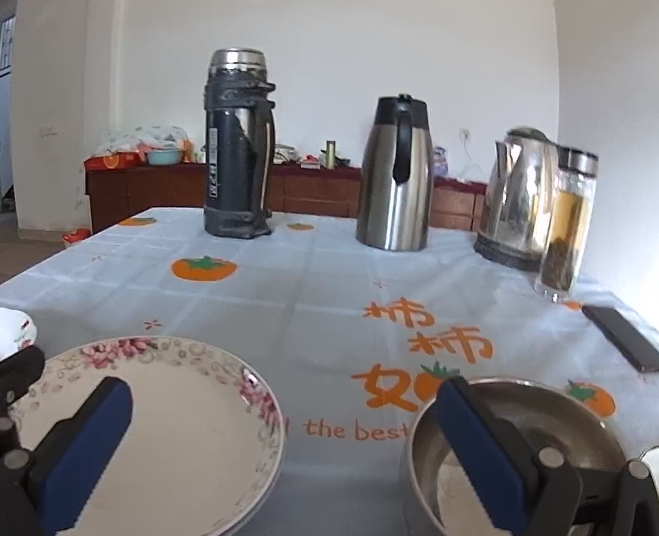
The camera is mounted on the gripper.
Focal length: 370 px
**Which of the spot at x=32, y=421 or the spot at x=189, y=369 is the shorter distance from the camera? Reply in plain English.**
Going with the spot at x=32, y=421.

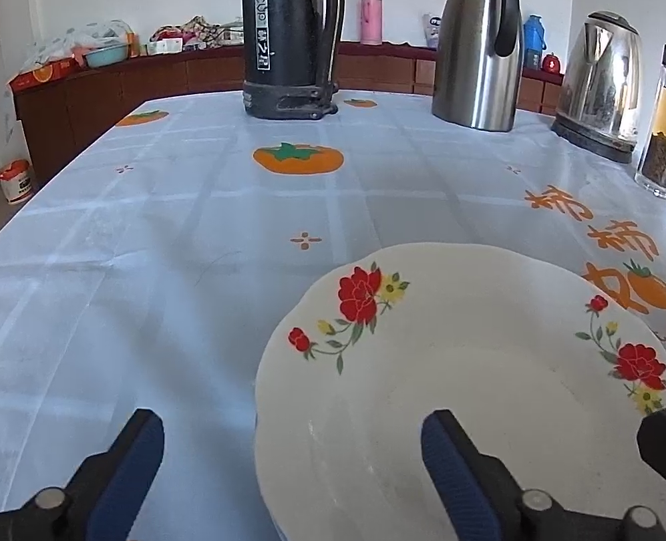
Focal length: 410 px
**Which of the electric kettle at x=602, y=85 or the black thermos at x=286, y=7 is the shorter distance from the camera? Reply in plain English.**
Going with the black thermos.

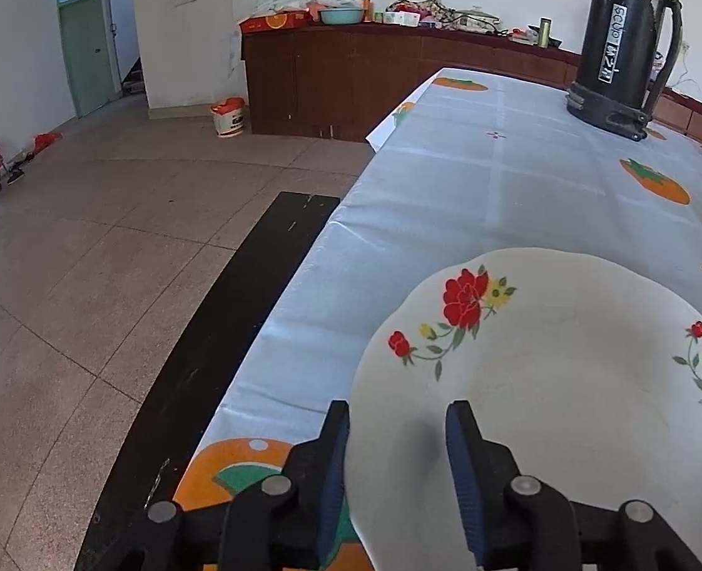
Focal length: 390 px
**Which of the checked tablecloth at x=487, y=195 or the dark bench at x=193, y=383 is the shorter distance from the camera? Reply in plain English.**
Going with the checked tablecloth.

